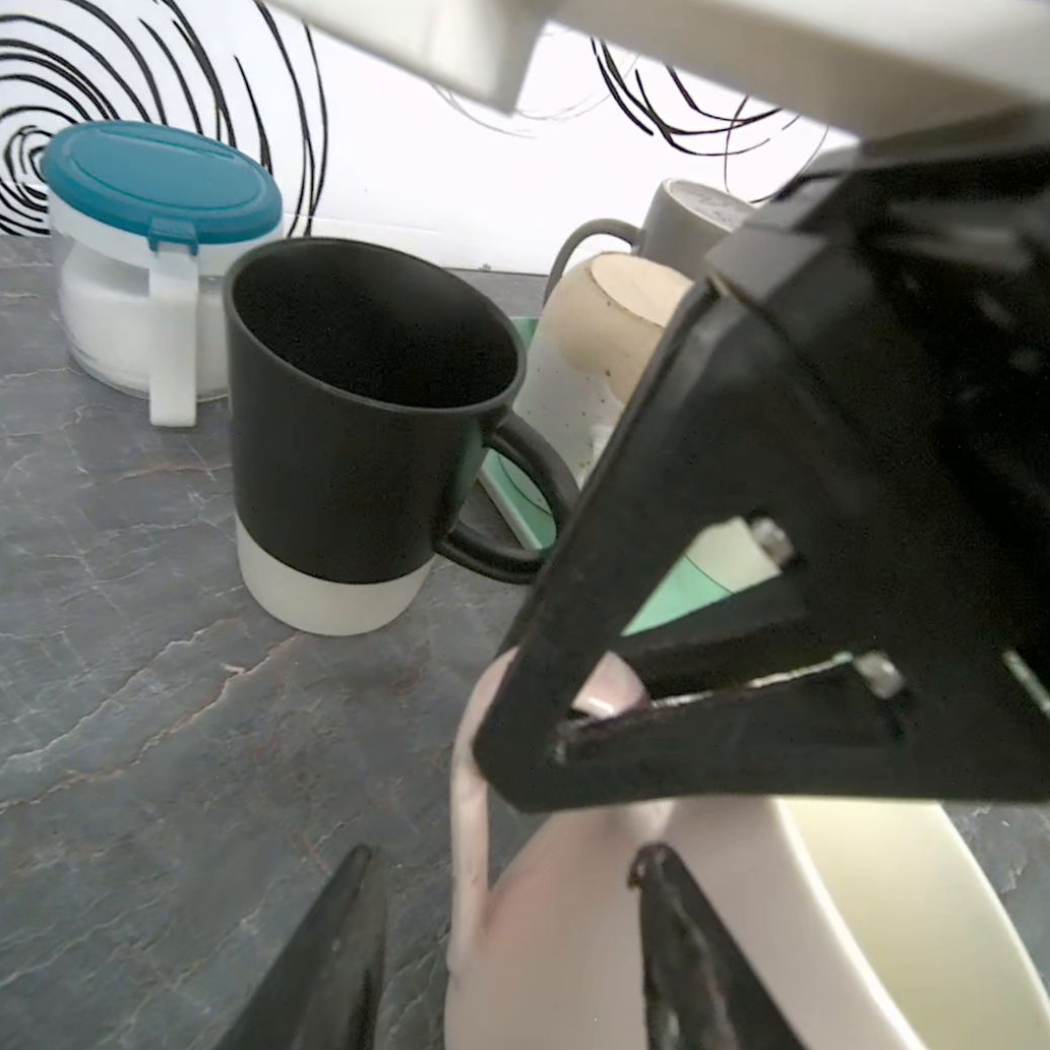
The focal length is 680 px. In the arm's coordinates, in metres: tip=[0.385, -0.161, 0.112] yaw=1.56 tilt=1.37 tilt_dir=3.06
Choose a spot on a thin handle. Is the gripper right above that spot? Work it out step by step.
Thin handle: pixel (543, 462)
Spot straight below the gripper: below the image
Error right in the image ~ 0.019 m
Error up in the image ~ 0.120 m
Image right, in the arm's axes = (cos(yaw), sin(yaw)) = (cos(1.56), sin(1.56)) = (0.011, 1.000)
Image up, in the arm's axes = (-sin(yaw), cos(yaw)) = (-1.000, 0.011)
Move = error right * image right + error up * image up = 0.019 * (0.011, 1.000) + 0.120 * (-1.000, 0.011) = (-0.120, 0.020) m
New position = tip + move = (0.385, -0.161) + (-0.120, 0.020) = (0.265, -0.141) m
Length of the move = sqrt((-0.120)**2 + 0.020**2) = 0.122 m
Lined up (within 0.02 m)? 0.122 >= 0.02, so no
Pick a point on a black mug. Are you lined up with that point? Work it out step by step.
Black mug: pixel (373, 357)
Spot straight below the gripper: below the image
Error right in the image ~ -0.038 m
Error up in the image ~ 0.183 m
Image right, in the arm's axes = (cos(yaw), sin(yaw)) = (cos(1.56), sin(1.56)) = (0.011, 1.000)
Image up, in the arm's axes = (-sin(yaw), cos(yaw)) = (-1.000, 0.011)
Move = error right * image right + error up * image up = -0.038 * (0.011, 1.000) + 0.183 * (-1.000, 0.011) = (-0.183, -0.036) m
New position = tip + move = (0.385, -0.161) + (-0.183, -0.036) = (0.202, -0.197) m
Length of the move = sqrt((-0.183)**2 + (-0.036)**2) = 0.187 m
Lined up (within 0.02 m)? 0.187 >= 0.02, so no
